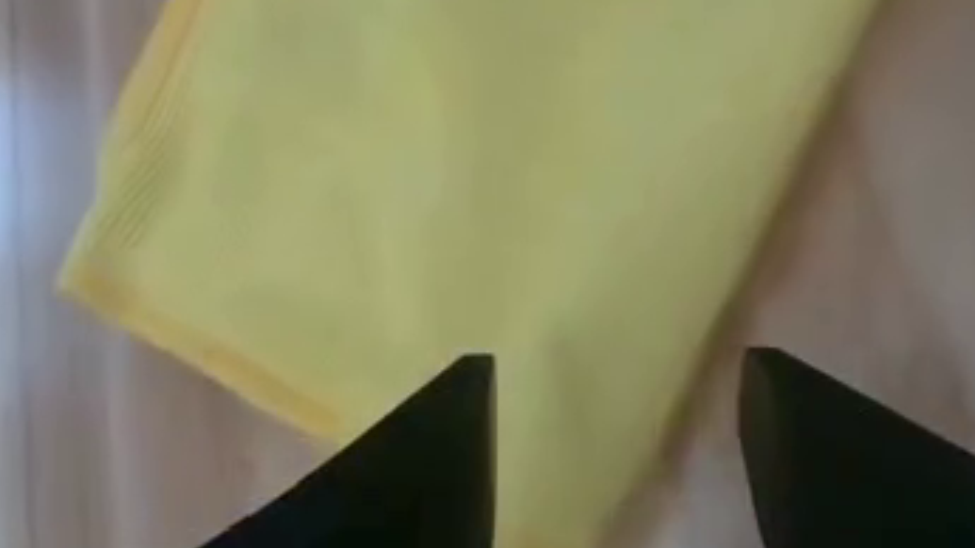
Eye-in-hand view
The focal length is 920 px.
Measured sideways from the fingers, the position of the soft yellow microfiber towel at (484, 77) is 1.9 centimeters to the left.
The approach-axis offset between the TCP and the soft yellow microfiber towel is 7.6 centimeters.
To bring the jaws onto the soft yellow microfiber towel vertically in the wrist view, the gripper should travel 2.4 centimeters up.
